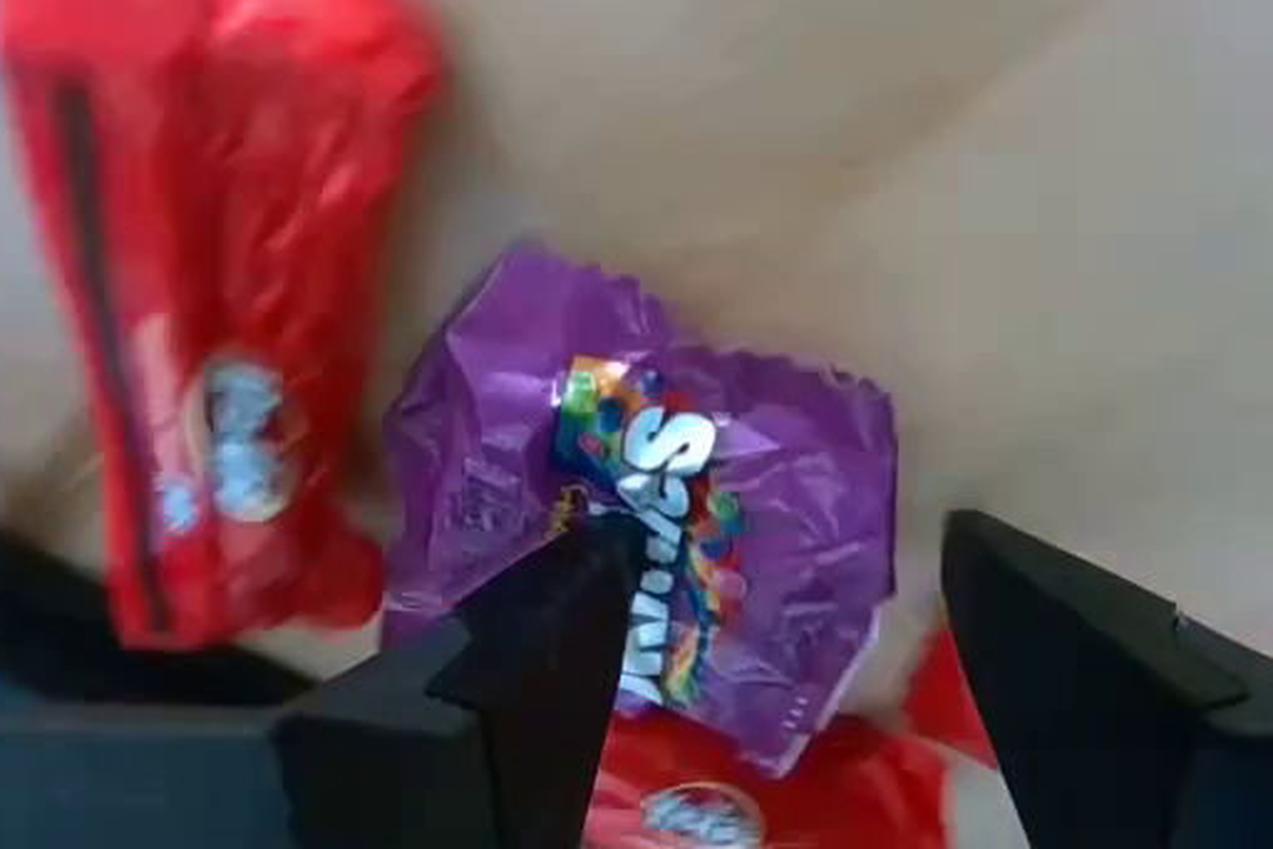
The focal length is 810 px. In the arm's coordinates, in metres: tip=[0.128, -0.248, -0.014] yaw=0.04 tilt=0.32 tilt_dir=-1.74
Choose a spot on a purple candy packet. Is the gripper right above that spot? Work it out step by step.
Purple candy packet: pixel (658, 539)
Going straight down, the gripper lands at: (799, 549)
Error right in the image ~ -0.018 m
Error up in the image ~ 0.009 m
Image right, in the arm's axes = (cos(yaw), sin(yaw)) = (cos(0.04), sin(0.04)) = (0.999, 0.040)
Image up, in the arm's axes = (-sin(yaw), cos(yaw)) = (-0.040, 0.999)
Move = error right * image right + error up * image up = -0.018 * (0.999, 0.040) + 0.009 * (-0.040, 0.999) = (-0.018, 0.008) m
Target = tip + move = (0.128, -0.248) + (-0.018, 0.008) = (0.110, -0.240) m
Length of the move = sqrt((-0.018)**2 + 0.008**2) = 0.01970 m
Lined up (within 0.02 m)? 0.01970 < 0.02, so yes
